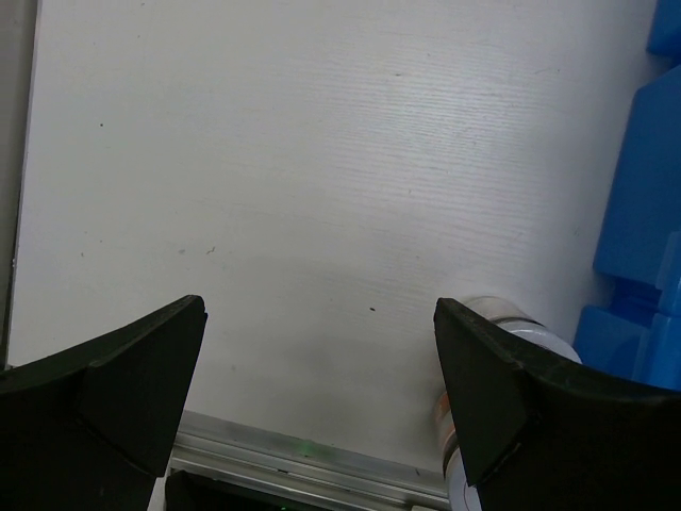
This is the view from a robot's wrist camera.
Q: Estimate how far from the lens the point at (598,145) is. (Unit: cm)
A: 29.0 cm
Q: Estimate how far from the lens the point at (600,104) is. (Unit: cm)
A: 28.8 cm
Q: Estimate how far from the lens the point at (544,273) is. (Unit: cm)
A: 30.2 cm
